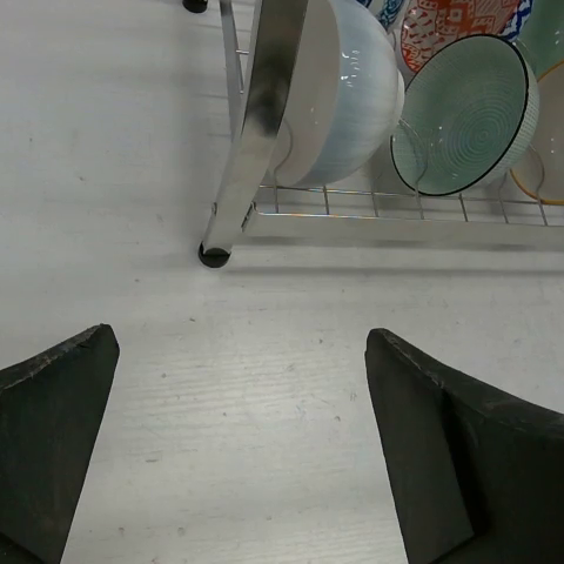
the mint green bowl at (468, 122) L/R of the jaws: right
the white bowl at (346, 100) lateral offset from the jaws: right: 5.3 cm
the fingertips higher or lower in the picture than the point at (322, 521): higher
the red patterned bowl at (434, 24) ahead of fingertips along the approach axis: 36.2 cm
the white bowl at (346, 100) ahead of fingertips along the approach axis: 14.8 cm
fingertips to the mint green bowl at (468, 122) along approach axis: 21.7 cm
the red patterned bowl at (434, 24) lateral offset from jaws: right: 16.5 cm
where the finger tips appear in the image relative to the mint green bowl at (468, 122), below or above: below
